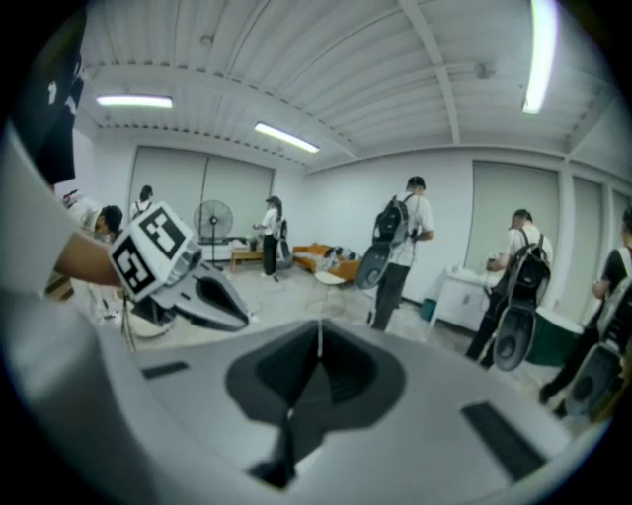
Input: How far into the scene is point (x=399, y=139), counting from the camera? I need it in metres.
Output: 2.10 meters
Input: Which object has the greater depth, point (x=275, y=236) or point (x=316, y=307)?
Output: point (x=275, y=236)
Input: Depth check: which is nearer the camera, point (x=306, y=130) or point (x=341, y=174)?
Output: point (x=306, y=130)
